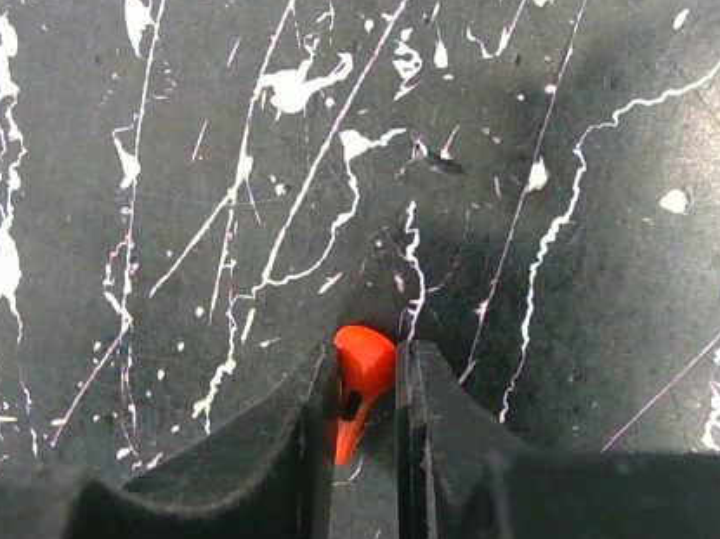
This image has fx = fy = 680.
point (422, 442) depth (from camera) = 3.5 in
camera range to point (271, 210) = 6.2 in
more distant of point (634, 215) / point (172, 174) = point (172, 174)
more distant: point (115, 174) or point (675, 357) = point (115, 174)
